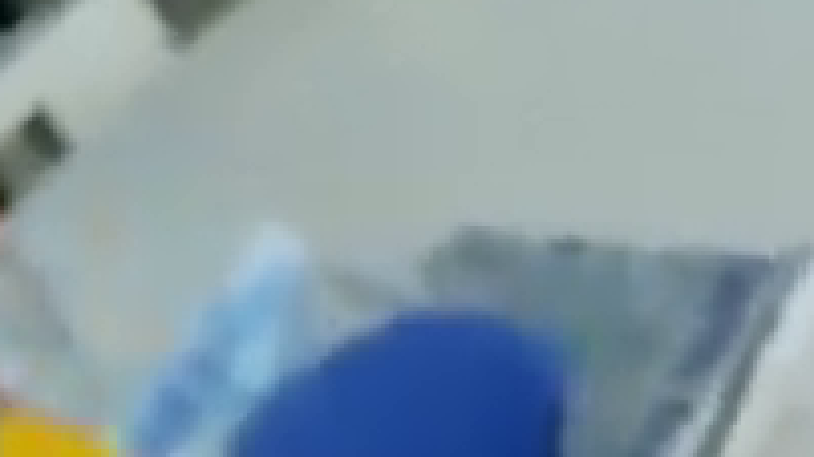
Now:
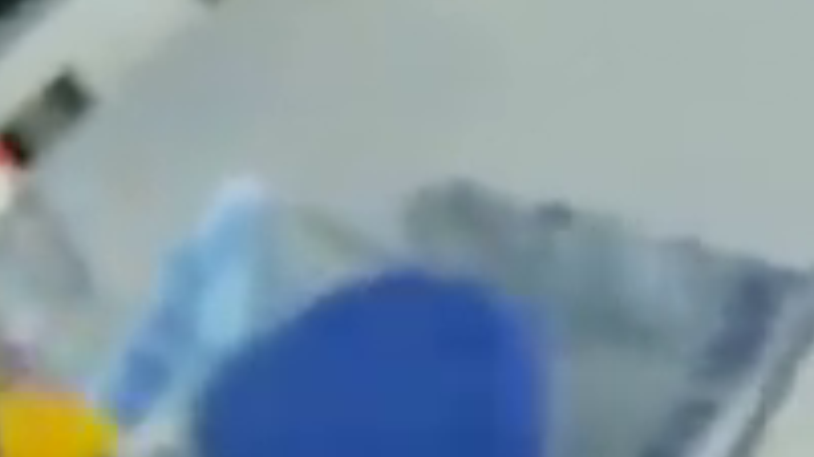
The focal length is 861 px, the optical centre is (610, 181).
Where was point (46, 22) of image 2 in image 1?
[19, 60]
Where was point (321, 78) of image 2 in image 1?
[282, 134]
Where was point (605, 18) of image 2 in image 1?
[541, 79]
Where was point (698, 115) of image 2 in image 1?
[619, 175]
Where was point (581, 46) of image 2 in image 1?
[518, 107]
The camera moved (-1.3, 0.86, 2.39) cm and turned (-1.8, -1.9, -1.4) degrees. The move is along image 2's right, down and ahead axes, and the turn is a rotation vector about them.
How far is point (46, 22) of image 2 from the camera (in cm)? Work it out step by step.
In image 1: (19, 60)
Lens distortion: too large to triangulate
Estimated depth ≈ 163.1 cm
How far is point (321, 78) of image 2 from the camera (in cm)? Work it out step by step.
In image 1: (282, 134)
Lens distortion: too large to triangulate
Estimated depth ≈ 39.8 cm
